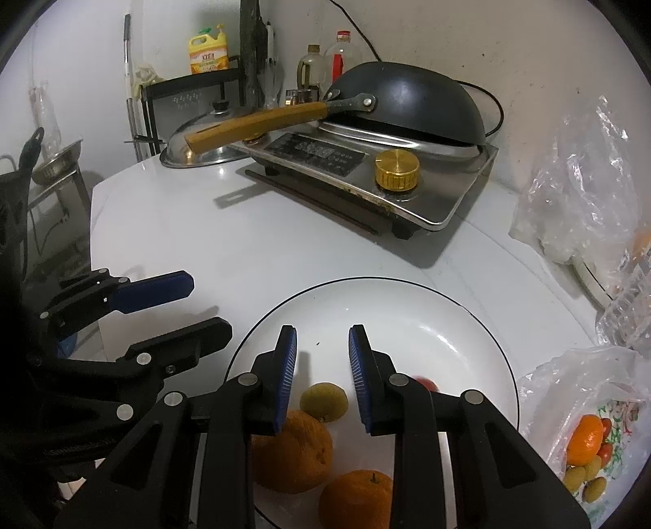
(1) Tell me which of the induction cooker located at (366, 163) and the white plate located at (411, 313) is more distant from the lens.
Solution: The induction cooker.
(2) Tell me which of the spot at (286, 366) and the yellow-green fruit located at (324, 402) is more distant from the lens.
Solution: The yellow-green fruit located at (324, 402).
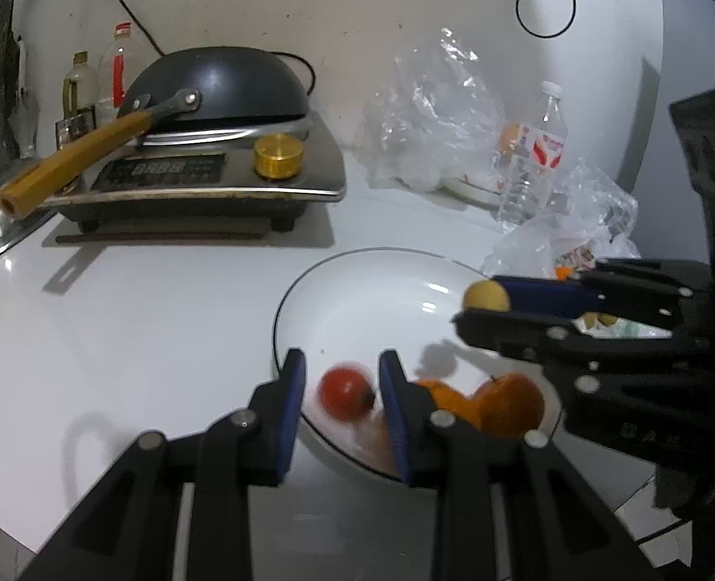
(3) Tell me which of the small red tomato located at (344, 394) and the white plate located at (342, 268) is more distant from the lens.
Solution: The white plate.
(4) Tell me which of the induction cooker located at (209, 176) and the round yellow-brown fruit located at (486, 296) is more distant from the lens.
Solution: The induction cooker.
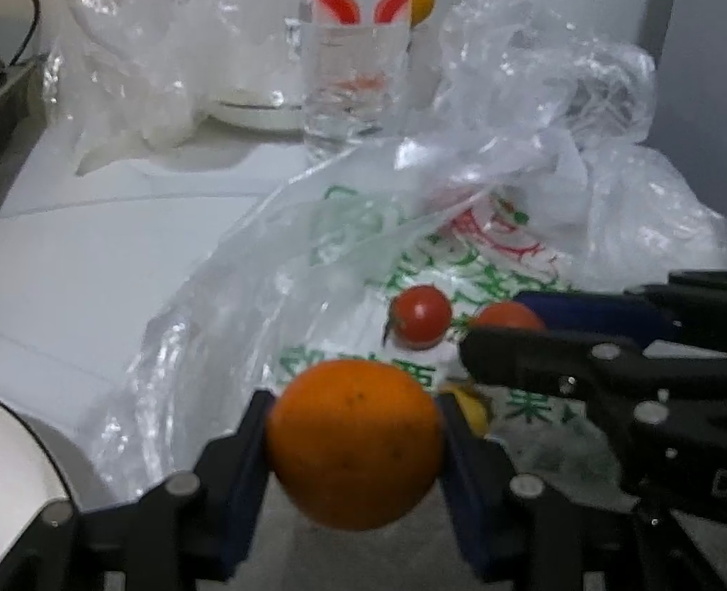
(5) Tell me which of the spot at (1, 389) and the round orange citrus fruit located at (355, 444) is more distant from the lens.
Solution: The spot at (1, 389).
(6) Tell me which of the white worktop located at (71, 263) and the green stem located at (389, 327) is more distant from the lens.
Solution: The white worktop.
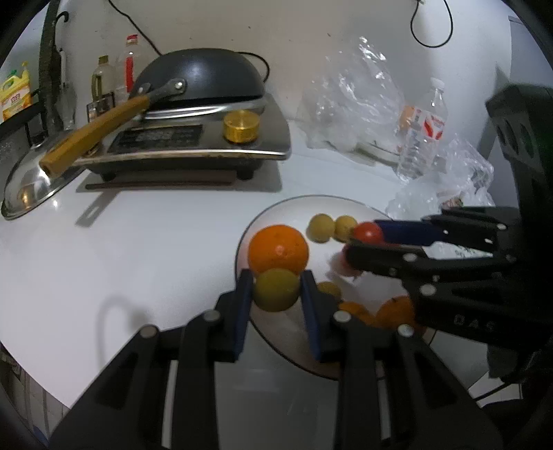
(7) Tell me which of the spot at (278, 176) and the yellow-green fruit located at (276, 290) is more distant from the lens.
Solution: The spot at (278, 176).
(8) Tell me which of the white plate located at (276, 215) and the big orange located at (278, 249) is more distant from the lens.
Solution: The white plate.
